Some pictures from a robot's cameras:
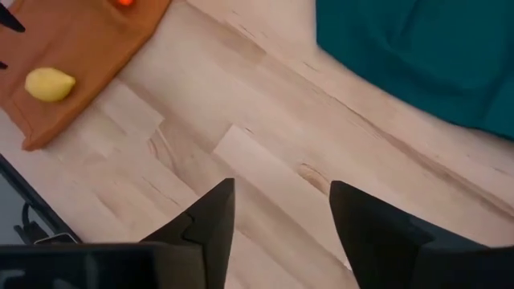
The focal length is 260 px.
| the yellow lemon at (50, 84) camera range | 33 cm |
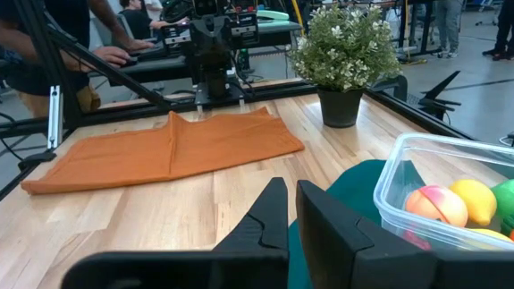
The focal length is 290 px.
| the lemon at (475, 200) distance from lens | 29 cm |
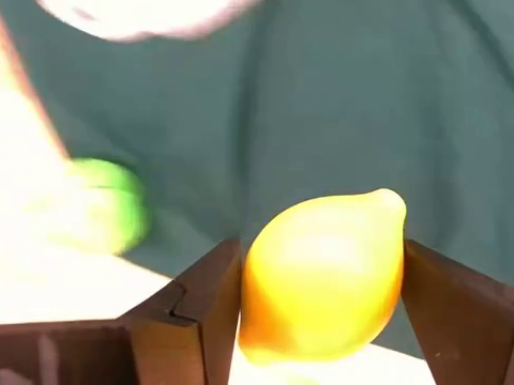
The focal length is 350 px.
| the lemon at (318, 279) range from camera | 8 cm |
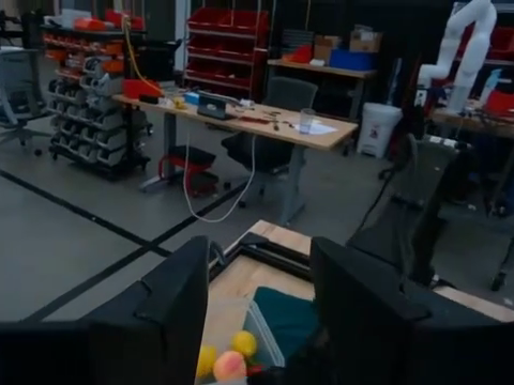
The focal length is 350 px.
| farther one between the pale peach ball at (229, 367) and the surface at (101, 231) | the surface at (101, 231) |
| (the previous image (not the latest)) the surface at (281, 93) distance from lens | 18 cm |
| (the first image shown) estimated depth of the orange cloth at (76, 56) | 36 cm |
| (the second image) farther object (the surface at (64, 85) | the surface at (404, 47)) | the surface at (404, 47) |
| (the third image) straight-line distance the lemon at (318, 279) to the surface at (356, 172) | 11 cm |
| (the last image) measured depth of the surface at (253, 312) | 63 cm |
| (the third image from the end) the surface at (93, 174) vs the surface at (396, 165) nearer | the surface at (396, 165) |
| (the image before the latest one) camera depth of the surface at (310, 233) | 9 cm |
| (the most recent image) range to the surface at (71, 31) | 305 cm |
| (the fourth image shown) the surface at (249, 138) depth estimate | 328 cm |
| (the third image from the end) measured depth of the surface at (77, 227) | 38 cm |
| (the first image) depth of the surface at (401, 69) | 27 cm |
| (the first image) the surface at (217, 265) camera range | 7 cm |
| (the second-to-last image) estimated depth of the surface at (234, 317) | 9 cm |
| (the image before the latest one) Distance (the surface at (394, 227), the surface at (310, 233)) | 3 cm |
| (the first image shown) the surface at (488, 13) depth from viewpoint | 27 cm |
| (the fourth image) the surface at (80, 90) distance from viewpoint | 328 cm |
